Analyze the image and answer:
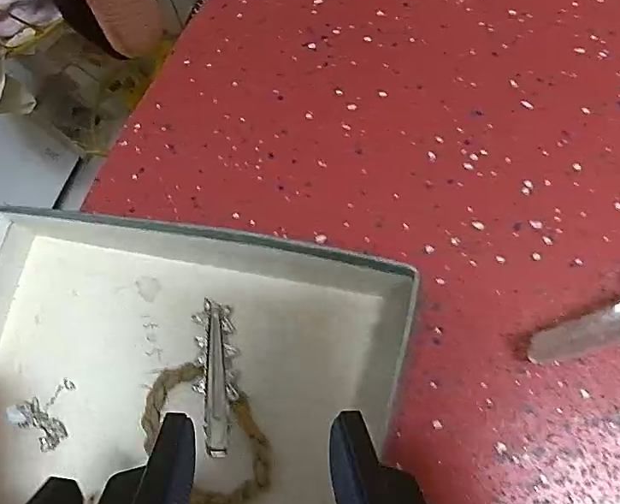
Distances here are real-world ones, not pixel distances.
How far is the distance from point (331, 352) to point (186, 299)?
65 millimetres

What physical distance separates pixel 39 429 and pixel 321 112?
0.198m

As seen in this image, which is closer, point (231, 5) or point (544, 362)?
point (544, 362)

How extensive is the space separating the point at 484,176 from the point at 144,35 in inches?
18.83

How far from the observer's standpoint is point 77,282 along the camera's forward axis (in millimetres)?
235

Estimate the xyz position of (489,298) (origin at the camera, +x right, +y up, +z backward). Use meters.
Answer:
(0.066, -0.016, -0.185)

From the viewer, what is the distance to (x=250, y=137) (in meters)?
0.242

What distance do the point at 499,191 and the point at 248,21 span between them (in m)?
0.167

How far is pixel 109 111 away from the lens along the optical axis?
39.99 inches

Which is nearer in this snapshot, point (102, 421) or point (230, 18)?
point (102, 421)

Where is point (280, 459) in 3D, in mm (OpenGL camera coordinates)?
(-10, -75, -180)

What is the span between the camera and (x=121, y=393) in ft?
0.678

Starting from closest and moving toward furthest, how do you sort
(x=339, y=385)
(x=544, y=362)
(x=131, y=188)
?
(x=544, y=362) → (x=339, y=385) → (x=131, y=188)

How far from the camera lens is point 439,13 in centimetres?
24.0

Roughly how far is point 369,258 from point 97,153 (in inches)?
40.30

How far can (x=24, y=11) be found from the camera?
51.6cm

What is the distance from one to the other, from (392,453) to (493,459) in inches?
1.41

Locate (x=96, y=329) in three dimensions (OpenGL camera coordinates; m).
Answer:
(-0.096, -0.034, -0.222)

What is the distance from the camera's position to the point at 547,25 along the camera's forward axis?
0.221 meters

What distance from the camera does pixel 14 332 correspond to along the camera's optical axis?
0.781ft

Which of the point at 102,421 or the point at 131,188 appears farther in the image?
the point at 131,188

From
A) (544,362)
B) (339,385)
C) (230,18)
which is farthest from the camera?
(230,18)

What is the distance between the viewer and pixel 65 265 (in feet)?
0.791
